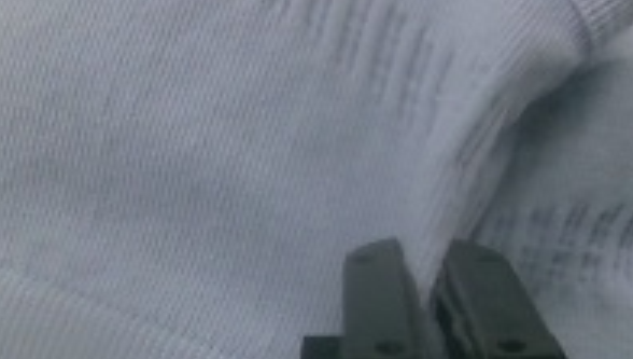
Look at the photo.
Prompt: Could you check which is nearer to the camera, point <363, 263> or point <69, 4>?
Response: point <363, 263>

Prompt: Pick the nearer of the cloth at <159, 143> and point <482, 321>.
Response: point <482, 321>

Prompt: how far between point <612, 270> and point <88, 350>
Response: ~3.0 in

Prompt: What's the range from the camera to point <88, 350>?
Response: ~3.8 in

